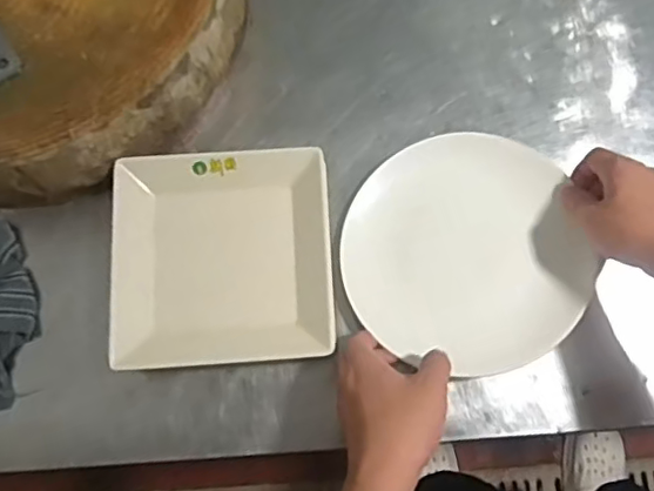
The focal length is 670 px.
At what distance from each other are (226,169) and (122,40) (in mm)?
139

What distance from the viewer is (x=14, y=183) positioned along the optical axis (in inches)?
23.64

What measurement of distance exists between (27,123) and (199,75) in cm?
14.9

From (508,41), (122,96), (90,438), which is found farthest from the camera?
(508,41)

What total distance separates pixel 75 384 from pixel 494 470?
1.034 m

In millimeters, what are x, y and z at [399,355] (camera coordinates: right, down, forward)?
(64, 96, 588)

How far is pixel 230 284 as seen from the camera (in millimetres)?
617

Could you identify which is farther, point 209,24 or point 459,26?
point 459,26

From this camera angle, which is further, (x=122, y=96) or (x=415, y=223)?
(x=415, y=223)

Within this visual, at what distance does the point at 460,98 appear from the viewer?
0.673m

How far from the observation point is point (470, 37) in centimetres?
68.6

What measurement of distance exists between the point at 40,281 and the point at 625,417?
21.91 inches

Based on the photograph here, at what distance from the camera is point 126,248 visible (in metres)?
0.602

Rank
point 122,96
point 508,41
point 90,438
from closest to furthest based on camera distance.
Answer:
point 122,96, point 90,438, point 508,41

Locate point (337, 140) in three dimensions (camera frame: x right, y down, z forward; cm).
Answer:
(1.2, -10.7, 67.7)

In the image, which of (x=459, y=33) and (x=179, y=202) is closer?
(x=179, y=202)

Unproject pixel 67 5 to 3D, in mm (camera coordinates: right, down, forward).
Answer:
(-225, -210, 598)

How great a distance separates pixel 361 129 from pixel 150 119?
0.206 metres

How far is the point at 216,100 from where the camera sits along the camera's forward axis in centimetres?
68.7

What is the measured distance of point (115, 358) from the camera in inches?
22.98

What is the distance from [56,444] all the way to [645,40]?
0.698 m

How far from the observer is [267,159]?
618 mm

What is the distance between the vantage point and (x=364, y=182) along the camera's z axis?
2.119 feet
